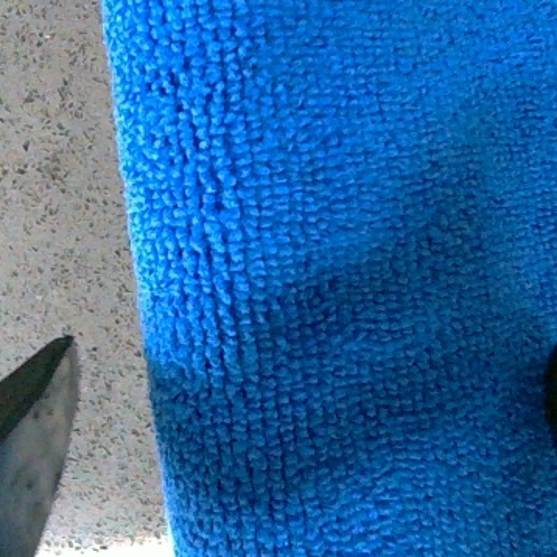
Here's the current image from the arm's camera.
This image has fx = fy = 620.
Q: Are my finger tips less than 0.61 inches off from the blue towel near <371, 161>? (yes/no)
A: no
